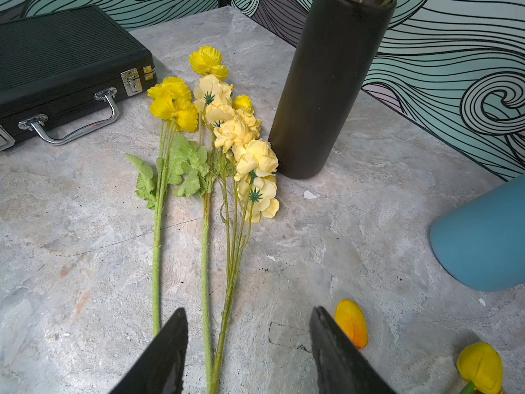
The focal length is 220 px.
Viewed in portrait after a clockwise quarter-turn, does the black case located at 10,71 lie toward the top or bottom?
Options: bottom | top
top
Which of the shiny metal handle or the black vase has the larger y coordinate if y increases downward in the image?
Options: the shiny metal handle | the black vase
the shiny metal handle
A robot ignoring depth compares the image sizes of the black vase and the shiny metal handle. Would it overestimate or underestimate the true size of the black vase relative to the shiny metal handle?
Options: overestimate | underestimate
overestimate
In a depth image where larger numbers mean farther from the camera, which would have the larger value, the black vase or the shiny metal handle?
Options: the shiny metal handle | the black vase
the shiny metal handle
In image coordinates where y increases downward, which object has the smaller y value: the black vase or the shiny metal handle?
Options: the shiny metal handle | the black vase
the black vase
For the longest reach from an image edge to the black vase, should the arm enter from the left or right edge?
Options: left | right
left
